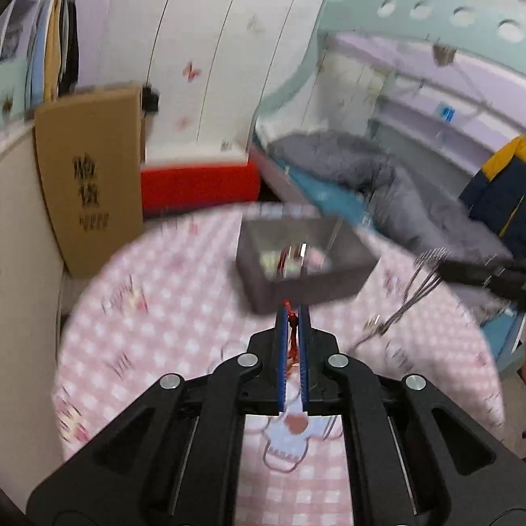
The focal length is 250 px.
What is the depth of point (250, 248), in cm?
24.9
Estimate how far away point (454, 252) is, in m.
0.802
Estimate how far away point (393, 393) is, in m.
0.068
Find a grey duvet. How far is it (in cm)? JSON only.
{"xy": [411, 211], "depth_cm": 92.3}
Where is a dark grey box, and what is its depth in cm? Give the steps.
Location: (283, 232)
Endpoints: (237, 267), (377, 262)
Apparent size = √((377 - 237)² + (267 - 262)²) = 140 px
Physical size ≈ 16.1 cm
Distance = focal length · physical size / apparent size = 250 · 16.1 / 140 = 28.8 cm
